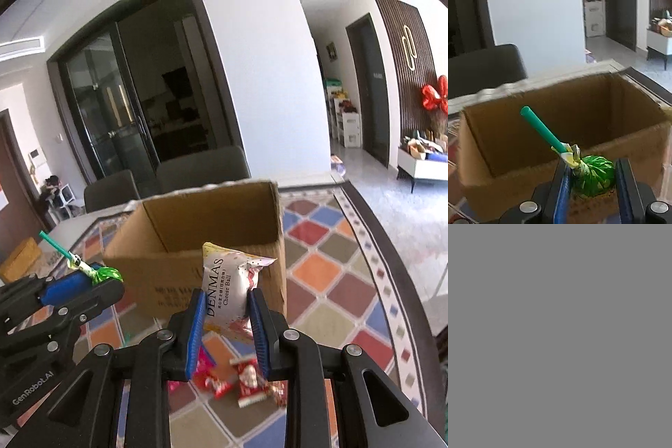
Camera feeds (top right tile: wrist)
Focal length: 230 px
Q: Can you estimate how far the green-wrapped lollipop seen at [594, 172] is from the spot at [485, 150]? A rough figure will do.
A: Best guess: 0.26 metres.
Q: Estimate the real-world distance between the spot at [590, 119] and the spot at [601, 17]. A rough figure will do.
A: Best guess: 3.49 metres.
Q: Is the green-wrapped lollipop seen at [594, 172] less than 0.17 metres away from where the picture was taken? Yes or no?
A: yes
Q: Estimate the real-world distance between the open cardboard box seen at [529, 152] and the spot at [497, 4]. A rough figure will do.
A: ~1.15 metres
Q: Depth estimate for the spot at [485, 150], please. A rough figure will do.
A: About 0.34 metres from the camera.
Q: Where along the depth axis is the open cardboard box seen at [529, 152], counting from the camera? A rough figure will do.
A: The depth is 0.37 metres.
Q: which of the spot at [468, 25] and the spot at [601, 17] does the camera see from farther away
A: My answer is the spot at [601, 17].
